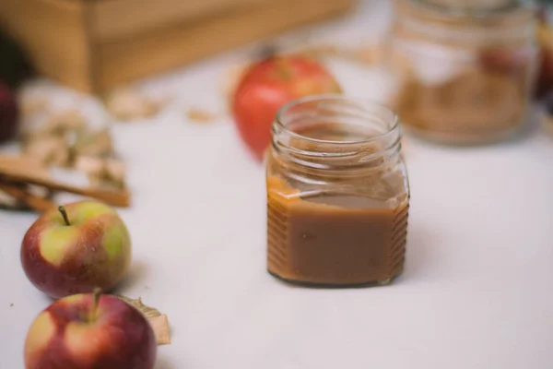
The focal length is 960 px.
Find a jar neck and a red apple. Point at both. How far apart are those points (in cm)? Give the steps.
Jar neck: at (335, 138), depth ≈ 51.4 cm
Red apple: at (76, 249), depth ≈ 44.8 cm
Gap in the image plane ≈ 13.6 cm
Depth gap = 51.4 - 44.8 = 6.6 cm
Distance = √(gap in the image plane² + depth gap²) = √(13.6² + 6.6²) = 15.1 cm
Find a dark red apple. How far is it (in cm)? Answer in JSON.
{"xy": [275, 94], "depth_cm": 57.1}
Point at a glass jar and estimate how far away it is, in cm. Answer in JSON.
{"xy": [336, 193], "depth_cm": 45.9}
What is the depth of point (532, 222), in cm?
53.1
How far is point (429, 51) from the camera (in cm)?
61.7
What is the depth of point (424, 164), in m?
0.595
